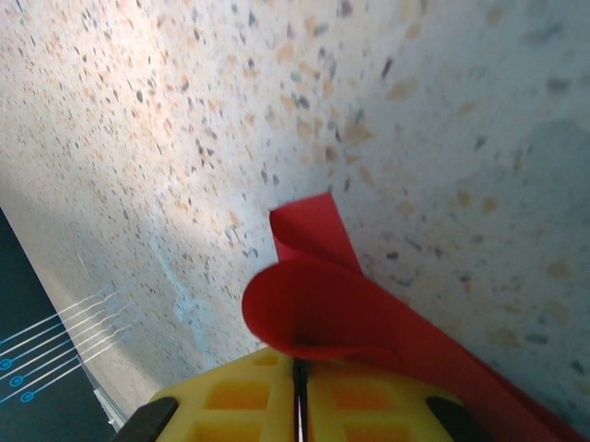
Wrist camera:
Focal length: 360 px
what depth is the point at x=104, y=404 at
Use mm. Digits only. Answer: 629
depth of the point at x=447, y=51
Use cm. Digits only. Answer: 4.3
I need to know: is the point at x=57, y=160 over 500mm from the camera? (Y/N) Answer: N
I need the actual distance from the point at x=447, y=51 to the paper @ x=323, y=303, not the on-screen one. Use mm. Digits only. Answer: 52
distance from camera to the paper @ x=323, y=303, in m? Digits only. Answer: 0.077
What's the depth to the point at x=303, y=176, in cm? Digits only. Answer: 6.8
